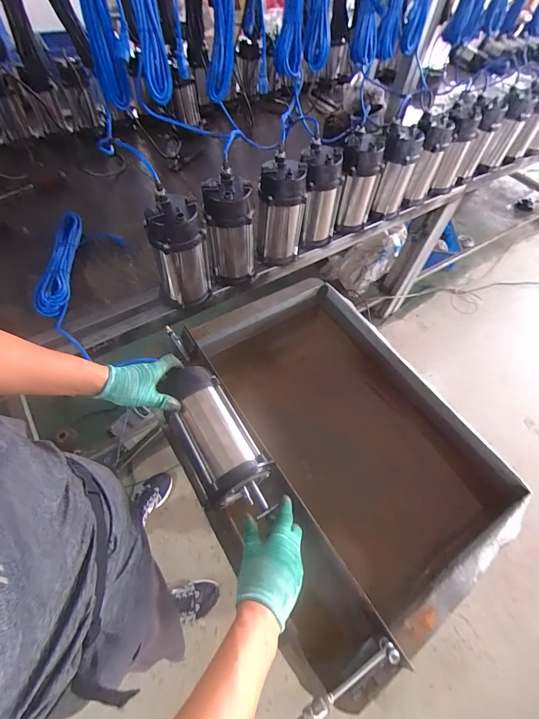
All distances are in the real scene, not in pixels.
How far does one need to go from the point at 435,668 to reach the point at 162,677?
89.8 centimetres

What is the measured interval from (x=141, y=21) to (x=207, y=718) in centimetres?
109.3

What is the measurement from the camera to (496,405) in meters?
1.637

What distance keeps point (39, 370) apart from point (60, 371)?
2.6cm

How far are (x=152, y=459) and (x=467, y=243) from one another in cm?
244.1

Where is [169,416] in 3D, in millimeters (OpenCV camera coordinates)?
(-192, 109, 638)

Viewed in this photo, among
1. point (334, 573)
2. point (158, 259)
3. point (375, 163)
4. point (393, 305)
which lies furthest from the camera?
point (393, 305)

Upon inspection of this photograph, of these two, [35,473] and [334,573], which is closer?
[35,473]

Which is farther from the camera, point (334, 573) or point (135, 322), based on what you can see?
point (135, 322)

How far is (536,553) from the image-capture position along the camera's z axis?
4.351 feet

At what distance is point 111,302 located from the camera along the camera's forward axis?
0.870m

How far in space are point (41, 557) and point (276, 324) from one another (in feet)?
2.512

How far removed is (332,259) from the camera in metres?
2.006

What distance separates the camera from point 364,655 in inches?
19.87

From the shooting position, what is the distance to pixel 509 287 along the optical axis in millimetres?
2080

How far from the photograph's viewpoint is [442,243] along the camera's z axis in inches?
79.72

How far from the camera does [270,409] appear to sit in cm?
88.8

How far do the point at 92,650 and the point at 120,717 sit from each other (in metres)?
1.008

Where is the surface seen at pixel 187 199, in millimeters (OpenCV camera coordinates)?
(-174, -340, 708)

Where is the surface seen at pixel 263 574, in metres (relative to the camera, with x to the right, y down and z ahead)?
(-0.008, 0.285, 0.441)

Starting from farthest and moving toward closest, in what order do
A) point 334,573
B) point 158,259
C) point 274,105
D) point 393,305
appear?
point 393,305 > point 274,105 > point 158,259 > point 334,573

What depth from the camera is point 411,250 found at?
1.532 meters

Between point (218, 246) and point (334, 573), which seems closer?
point (334, 573)
